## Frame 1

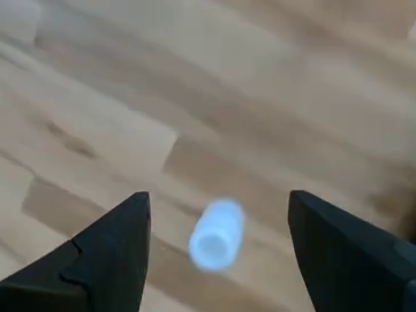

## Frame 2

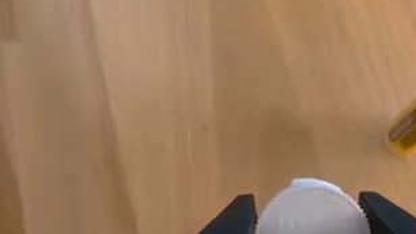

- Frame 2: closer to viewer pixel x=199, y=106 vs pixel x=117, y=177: pixel x=199, y=106
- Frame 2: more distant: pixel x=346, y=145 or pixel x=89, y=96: pixel x=89, y=96
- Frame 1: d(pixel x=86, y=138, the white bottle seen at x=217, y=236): 14.6 cm
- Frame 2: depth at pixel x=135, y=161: 18.6 cm
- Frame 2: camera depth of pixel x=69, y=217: 32.6 cm
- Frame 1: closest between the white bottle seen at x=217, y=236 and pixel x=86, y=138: the white bottle seen at x=217, y=236
